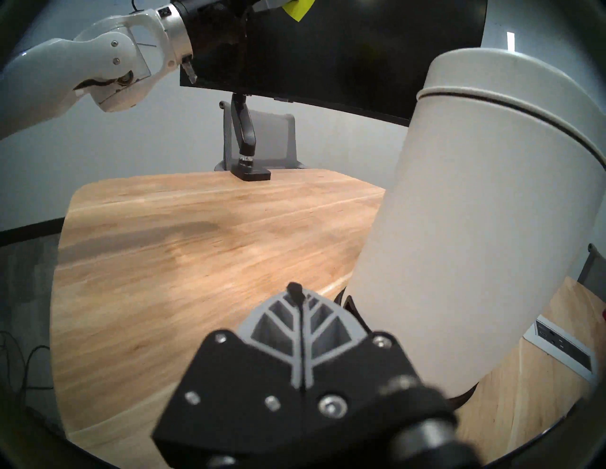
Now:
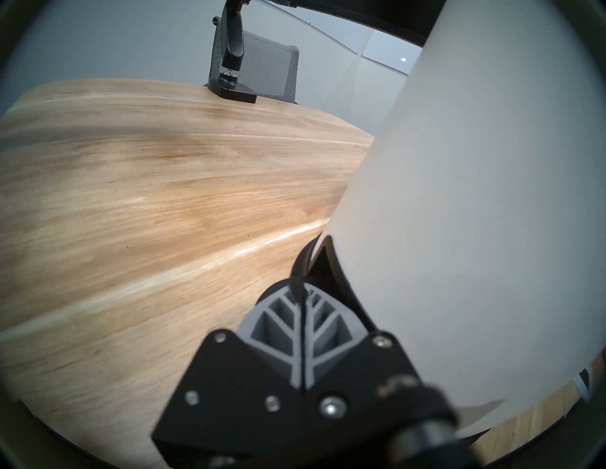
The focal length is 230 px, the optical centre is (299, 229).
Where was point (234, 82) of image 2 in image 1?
[251, 165]
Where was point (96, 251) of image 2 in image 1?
[217, 323]
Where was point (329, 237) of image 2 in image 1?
[350, 298]
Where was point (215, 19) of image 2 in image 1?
[221, 103]
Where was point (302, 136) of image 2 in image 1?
[313, 204]
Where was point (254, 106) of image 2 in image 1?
[271, 183]
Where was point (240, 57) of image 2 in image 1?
[253, 145]
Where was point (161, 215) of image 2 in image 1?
[244, 294]
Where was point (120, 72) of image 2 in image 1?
[136, 150]
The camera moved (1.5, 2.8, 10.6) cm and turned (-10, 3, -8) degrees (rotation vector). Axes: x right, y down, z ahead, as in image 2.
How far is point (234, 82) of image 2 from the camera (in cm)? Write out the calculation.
In image 1: (251, 165)
Lens distortion: too large to triangulate
Depth by eye ≈ 52.7 cm
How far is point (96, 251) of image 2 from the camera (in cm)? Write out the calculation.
In image 1: (217, 323)
Lens distortion: too large to triangulate
Depth by eye ≈ 11.4 cm
